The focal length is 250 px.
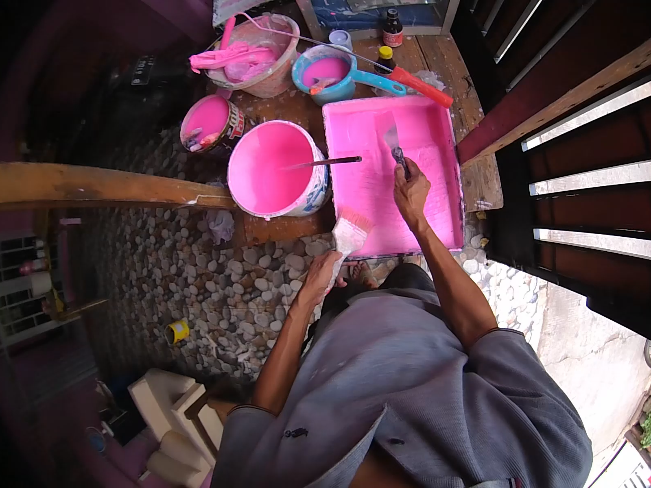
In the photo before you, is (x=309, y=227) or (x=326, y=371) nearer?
(x=326, y=371)

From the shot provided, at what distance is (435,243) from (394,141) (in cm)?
23.8

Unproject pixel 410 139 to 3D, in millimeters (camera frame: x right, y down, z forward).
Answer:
(190, -241, 513)

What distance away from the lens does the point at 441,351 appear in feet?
0.941

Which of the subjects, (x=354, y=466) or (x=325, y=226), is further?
(x=325, y=226)

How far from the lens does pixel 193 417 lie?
111.0cm

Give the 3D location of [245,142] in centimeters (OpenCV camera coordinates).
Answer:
(-16.0, -20.0, 44.9)

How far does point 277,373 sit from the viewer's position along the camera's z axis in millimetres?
366

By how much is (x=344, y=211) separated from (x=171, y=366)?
231.8 centimetres

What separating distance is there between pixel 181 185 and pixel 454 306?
0.508 metres

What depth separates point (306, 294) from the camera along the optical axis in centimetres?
42.9

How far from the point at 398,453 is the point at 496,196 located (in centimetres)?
59.8

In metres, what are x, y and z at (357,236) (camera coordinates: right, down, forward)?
(0.065, -0.016, 0.511)

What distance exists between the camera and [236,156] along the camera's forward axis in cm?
44.8

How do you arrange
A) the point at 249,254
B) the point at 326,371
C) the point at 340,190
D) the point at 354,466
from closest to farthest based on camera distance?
the point at 354,466
the point at 326,371
the point at 340,190
the point at 249,254

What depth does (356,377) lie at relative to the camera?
0.264 metres

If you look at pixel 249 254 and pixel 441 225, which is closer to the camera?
pixel 441 225

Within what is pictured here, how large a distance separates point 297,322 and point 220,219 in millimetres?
356

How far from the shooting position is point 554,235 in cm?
115.2

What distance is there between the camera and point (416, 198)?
42.0 centimetres

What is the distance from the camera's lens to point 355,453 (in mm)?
144

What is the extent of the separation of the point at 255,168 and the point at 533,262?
1.034m

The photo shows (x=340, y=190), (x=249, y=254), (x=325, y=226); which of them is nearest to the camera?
(x=340, y=190)
